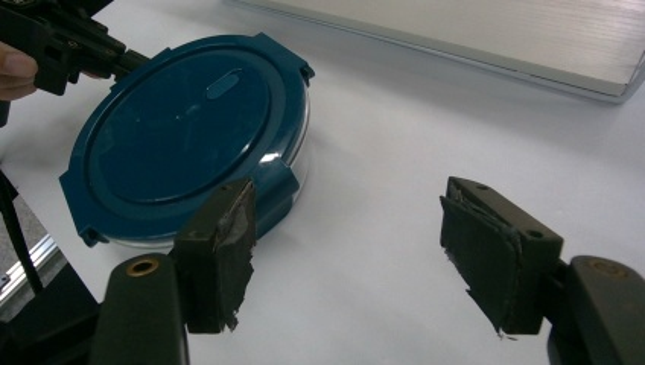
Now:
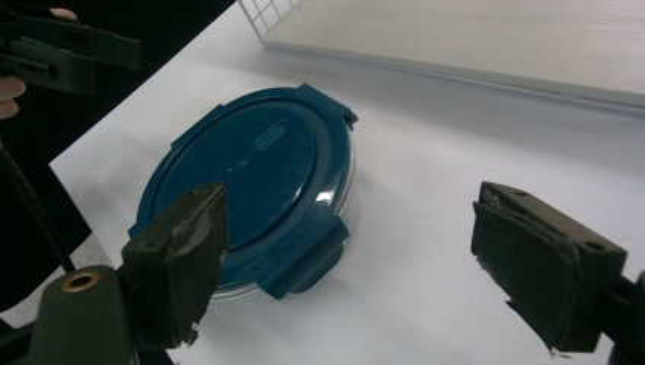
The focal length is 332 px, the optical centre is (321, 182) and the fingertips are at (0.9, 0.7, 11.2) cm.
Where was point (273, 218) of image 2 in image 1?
[222, 168]
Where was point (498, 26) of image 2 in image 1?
out of view
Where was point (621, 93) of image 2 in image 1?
[569, 74]
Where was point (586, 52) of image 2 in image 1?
[542, 32]
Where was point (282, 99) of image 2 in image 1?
[236, 47]
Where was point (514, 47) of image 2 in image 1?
[476, 21]
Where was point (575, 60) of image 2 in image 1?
[532, 39]
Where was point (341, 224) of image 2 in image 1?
[292, 176]
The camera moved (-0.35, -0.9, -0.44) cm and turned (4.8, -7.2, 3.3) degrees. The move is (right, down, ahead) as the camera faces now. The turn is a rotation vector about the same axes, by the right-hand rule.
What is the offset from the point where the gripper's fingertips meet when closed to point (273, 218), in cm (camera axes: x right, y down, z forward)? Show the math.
Match in image 1: (222, 168)
Lens distortion: small
Without the rotation = (222, 168) rotated by (-4.8, 7.2, -3.3) degrees = (266, 200)
Parallax in y = 200 - 218 = -18 px
Pixels from centre = 200 - 182 = 18 px
Depth = (focal length * move down - pixels from centre * move ahead) / parallax = (332 * (-0.9) - 18 * (-0.44)) / (-18) = (-298.8 - (-7.92)) / (-18) = -290.88 / (-18) = 16.2 cm
Right of the camera = (x - centre x) * depth / focal length = (273 - 321) * 16.2 / 332 = -2.3 cm
Down from the camera = (y - centre y) * depth / focal length = (218 - 182) * 16.2 / 332 = 1.8 cm
Offset = (right, down, depth) - fingertips = (-2.3, 1.8, 16.2) - (0.9, 0.7, 11.2) = (-3.2, 1.1, 5.0) cm
Between the fingers? no
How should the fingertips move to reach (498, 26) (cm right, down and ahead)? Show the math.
Match in image 1: out of view, so can't triangulate
Depth ≈ 26.8 cm
Right of the camera ≈ 14.4 cm
Down from the camera ≈ -12.7 cm
Offset = (right, down, depth) - fingertips = (14.4, -12.7, 26.8) - (0.9, 0.7, 11.2) = (13.5, -13.4, 15.6) cm
Between the fingers? no
